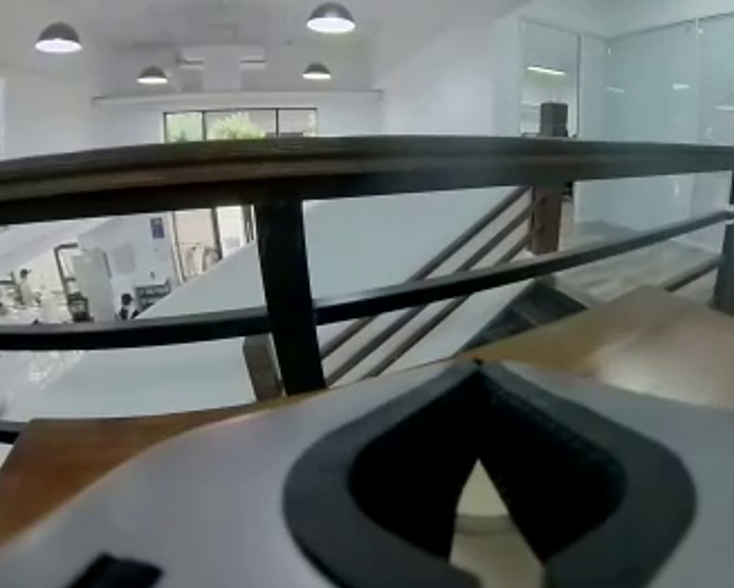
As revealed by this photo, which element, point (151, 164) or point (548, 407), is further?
point (151, 164)

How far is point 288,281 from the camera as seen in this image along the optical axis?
1.524 feet

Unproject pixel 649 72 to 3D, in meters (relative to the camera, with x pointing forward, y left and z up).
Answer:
(2.206, -2.934, 2.233)

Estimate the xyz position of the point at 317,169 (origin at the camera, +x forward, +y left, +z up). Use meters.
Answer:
(0.388, 0.063, 0.143)

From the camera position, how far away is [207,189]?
374mm

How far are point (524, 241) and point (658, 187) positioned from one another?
6.792ft

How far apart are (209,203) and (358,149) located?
185 mm

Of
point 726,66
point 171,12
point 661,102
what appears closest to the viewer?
point 726,66

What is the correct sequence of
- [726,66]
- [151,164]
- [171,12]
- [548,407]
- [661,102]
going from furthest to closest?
1. [171,12]
2. [661,102]
3. [726,66]
4. [151,164]
5. [548,407]

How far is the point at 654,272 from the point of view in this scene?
213.6 cm

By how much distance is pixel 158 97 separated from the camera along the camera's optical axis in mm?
5003

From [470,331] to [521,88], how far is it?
2.442 m

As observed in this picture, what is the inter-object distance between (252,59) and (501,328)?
5.497m

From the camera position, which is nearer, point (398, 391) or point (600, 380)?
point (398, 391)

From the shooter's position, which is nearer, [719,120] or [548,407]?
[548,407]

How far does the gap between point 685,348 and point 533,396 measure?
0.495 metres

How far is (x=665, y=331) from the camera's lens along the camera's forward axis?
0.409 meters

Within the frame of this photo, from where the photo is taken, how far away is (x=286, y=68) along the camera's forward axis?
4879mm

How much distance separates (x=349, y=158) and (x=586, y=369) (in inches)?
16.08

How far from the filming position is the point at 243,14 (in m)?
4.186

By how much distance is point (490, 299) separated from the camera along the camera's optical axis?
2.359 meters

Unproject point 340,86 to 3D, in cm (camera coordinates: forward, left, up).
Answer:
(505.2, 61.5, 339.1)

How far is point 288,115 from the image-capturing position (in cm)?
522.8
